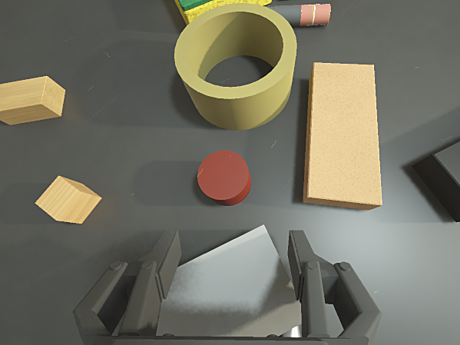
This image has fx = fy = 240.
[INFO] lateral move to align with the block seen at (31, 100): 19 centimeters left
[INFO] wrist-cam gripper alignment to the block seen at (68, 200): 13 centimeters left and 0 centimeters up
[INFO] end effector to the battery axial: 16 centimeters
